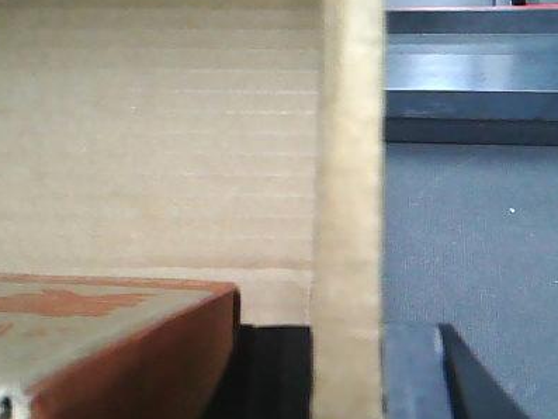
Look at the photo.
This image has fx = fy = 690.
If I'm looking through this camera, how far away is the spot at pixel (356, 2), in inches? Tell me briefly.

The spot at pixel (356, 2) is at a depth of 3.0in.

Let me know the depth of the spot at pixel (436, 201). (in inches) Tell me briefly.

In camera coordinates, the spot at pixel (436, 201) has a depth of 27.6in.

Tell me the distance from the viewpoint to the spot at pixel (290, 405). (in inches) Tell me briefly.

In this image, the depth of the spot at pixel (290, 405) is roughly 3.5in.

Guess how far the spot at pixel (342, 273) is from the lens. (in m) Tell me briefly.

The camera sees the spot at pixel (342, 273) at a depth of 0.076m.

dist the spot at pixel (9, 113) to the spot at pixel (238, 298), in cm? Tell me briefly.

The distance separating the spot at pixel (9, 113) and the spot at pixel (238, 298) is roughly 11.6cm.

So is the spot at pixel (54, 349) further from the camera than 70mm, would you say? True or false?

True

